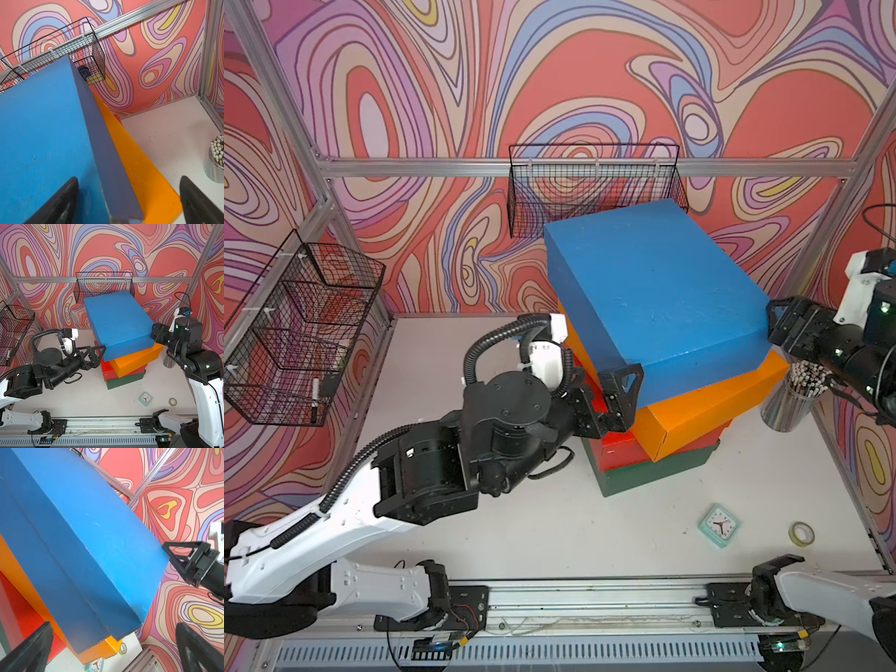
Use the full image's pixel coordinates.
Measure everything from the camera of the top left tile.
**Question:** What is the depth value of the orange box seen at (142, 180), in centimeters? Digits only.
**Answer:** 19.5

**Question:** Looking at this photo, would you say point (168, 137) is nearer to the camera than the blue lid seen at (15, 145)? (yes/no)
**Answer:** no

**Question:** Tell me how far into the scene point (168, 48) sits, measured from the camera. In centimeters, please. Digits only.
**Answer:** 51.7

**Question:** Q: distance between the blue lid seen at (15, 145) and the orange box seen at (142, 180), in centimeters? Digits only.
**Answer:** 18.2

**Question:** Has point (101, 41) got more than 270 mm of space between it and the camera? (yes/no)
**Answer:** yes

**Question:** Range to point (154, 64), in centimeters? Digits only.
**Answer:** 56.9

